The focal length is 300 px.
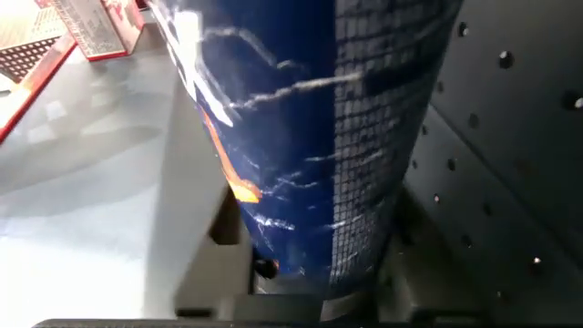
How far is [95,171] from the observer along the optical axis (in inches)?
8.93

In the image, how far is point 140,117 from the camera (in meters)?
0.27

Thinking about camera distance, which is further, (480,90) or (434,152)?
(434,152)

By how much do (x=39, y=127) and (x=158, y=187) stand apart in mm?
157

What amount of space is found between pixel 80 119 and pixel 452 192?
307 mm

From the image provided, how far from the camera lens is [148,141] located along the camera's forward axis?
0.25 m

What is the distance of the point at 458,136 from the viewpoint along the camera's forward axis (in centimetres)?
13.7

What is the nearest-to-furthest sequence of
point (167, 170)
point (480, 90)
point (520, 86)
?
point (520, 86) → point (480, 90) → point (167, 170)

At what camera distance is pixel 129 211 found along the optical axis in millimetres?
197

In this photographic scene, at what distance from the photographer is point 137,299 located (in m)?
0.16

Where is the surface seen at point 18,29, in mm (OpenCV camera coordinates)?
(-676, -338, 751)

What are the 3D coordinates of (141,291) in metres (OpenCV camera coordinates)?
(-0.079, 0.067, 0.159)

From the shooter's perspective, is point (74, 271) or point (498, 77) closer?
point (498, 77)

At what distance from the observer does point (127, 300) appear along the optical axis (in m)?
0.16

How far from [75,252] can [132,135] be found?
0.357 feet

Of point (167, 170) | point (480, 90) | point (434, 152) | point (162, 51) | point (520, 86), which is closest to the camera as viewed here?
point (520, 86)

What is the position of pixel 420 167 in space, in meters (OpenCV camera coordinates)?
(0.076, 0.002, 0.175)

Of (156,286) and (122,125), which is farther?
(122,125)

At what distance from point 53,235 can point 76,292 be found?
4.9cm

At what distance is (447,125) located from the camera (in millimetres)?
144

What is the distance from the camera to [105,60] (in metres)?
0.35

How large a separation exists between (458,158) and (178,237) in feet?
0.52

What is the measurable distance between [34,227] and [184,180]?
0.10 metres
